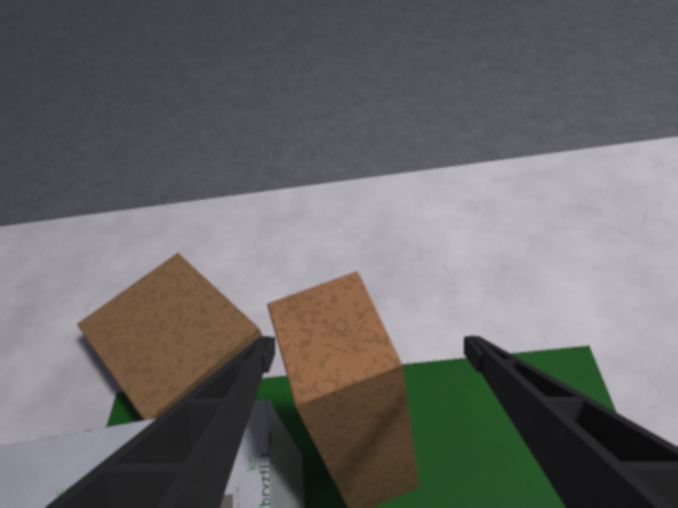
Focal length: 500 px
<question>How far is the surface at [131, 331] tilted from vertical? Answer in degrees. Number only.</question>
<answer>90</answer>
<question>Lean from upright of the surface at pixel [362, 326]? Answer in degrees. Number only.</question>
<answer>90</answer>
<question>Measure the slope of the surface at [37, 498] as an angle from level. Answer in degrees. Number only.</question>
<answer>0</answer>
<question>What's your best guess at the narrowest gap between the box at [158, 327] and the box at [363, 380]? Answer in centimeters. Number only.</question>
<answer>8.2</answer>
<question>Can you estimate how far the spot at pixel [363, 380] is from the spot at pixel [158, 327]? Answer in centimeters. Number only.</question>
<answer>23.0</answer>
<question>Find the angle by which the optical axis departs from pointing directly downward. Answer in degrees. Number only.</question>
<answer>43</answer>
